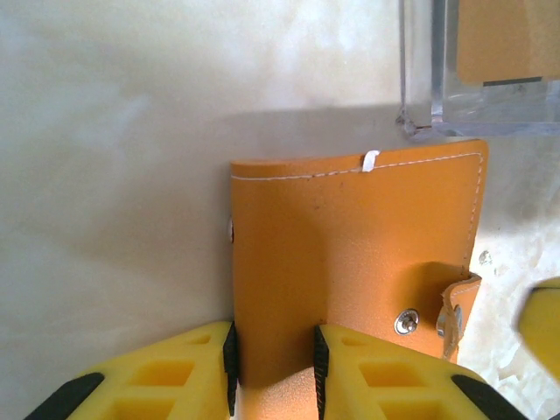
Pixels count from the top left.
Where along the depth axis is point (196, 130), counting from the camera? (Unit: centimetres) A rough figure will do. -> About 7 cm.
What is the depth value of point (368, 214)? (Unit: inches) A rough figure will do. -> About 3 in.
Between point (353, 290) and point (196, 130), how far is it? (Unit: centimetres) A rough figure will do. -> About 6 cm.
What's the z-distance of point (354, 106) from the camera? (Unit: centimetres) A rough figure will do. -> About 9 cm.
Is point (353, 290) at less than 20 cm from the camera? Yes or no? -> Yes.
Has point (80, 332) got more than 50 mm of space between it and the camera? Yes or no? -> Yes.
